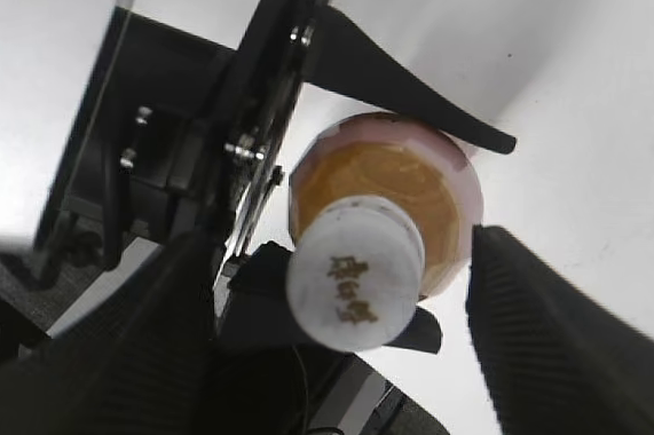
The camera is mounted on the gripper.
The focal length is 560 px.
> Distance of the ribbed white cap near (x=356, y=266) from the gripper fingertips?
approximately 1.0 centimeters
